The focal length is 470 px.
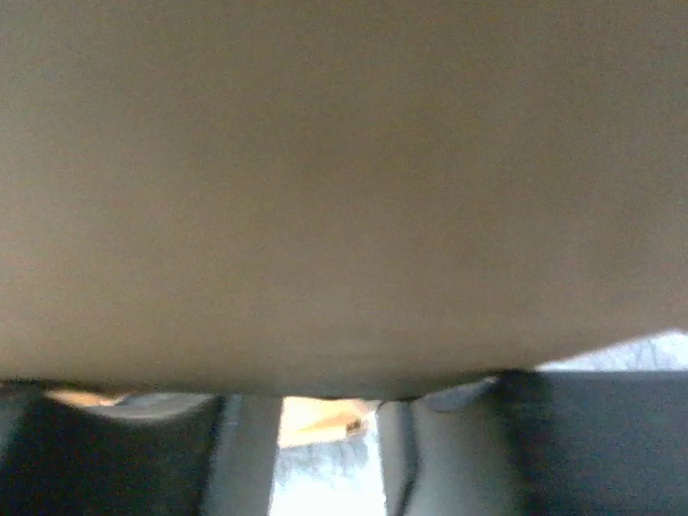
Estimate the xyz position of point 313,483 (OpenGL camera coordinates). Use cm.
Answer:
(-1.9, -13.9, -28.8)

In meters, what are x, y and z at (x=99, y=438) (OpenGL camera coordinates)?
(-0.023, -0.017, -0.043)

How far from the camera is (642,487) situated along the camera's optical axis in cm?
2.9

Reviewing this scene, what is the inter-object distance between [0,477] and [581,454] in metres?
0.04

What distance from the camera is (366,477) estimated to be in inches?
11.16

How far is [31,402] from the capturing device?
1.38 inches

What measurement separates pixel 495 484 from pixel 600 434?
0.01 meters

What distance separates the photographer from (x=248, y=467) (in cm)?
8.6

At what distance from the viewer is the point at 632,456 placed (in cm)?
3.0

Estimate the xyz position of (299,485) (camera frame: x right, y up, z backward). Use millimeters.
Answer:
(-28, -141, -289)

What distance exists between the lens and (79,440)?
0.131ft

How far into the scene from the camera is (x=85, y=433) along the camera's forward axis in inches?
1.61

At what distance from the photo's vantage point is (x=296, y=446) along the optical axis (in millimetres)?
296

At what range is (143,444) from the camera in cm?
4.8
